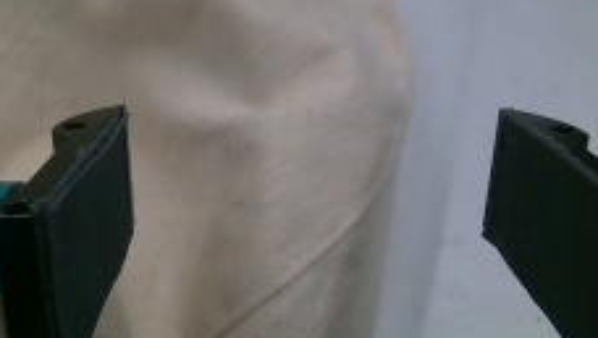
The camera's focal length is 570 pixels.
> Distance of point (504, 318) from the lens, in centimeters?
about 16.9 cm
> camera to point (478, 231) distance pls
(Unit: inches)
about 6.9 in
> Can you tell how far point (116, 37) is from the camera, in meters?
about 0.156 m
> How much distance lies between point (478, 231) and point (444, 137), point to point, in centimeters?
about 3.1 cm
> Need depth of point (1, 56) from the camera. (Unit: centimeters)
about 15.1 cm
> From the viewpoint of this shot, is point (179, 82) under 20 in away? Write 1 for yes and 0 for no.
1
